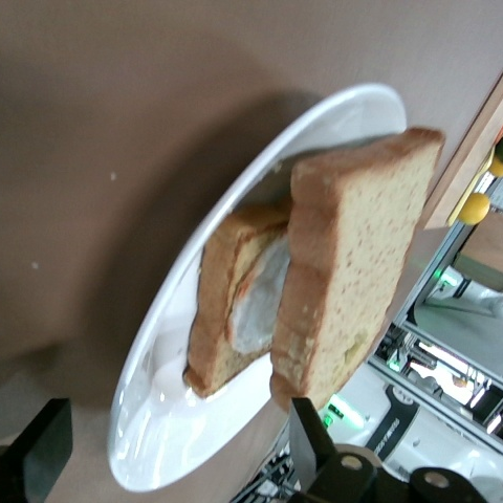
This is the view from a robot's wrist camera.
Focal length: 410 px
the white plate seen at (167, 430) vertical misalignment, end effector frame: Down by 1.3 inches.
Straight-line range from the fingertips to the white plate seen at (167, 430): 2.3 inches.
